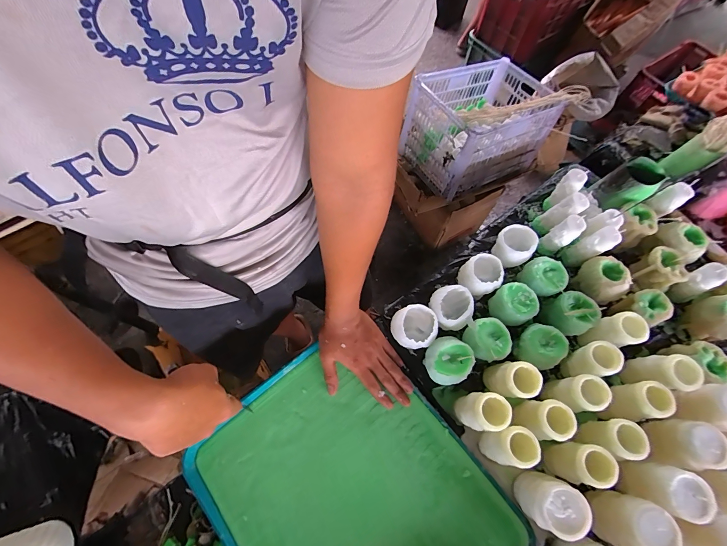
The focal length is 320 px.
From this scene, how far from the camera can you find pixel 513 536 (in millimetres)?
464

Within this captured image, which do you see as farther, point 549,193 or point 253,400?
point 549,193

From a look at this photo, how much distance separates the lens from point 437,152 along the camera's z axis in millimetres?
952

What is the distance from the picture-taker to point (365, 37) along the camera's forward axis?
0.22 metres

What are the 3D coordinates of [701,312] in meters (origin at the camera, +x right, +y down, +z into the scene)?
(0.629, 0.074, 0.600)

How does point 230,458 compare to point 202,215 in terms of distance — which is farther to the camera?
point 230,458

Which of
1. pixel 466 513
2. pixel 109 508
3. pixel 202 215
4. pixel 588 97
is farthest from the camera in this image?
pixel 588 97

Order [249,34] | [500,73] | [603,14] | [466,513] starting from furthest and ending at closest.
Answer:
[603,14] > [500,73] > [466,513] > [249,34]

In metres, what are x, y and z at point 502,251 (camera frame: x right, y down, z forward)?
(0.258, -0.040, 0.599)

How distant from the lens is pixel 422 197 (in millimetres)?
1024

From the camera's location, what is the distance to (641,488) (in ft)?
1.48

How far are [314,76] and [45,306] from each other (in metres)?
0.31

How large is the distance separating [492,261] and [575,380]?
23.0 cm

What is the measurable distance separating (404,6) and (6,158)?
258mm

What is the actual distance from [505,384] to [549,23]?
5.052 ft

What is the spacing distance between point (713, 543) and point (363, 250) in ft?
1.90

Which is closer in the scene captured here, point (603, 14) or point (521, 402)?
point (521, 402)

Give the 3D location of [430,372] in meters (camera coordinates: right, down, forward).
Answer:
(0.108, 0.160, 0.519)

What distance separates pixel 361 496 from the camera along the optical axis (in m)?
0.48

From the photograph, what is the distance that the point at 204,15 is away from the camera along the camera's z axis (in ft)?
0.61

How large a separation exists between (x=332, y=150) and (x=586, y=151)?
1.75 meters

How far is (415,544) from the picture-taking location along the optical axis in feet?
1.50

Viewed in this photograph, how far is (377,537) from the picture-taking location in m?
0.46
